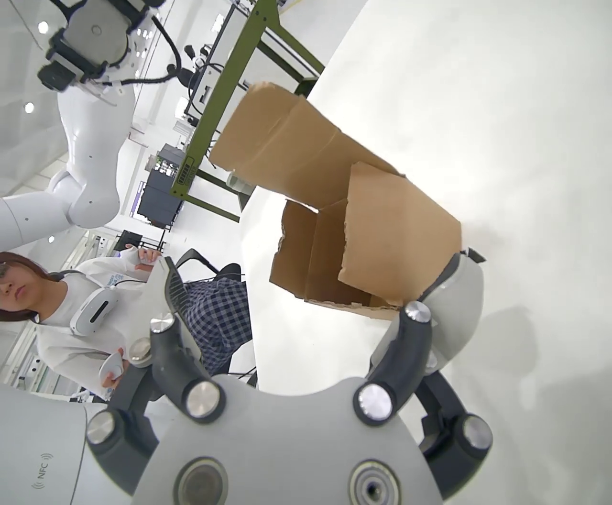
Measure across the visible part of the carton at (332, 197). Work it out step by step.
Real size ≈ 10.3 cm
Edge pixels: (270, 278), (369, 151)
Size in pixels = √((369 - 270)² + (278 - 151)²) = 161 px
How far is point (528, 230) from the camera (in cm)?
14.1
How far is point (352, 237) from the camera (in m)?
0.110
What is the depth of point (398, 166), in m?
0.243
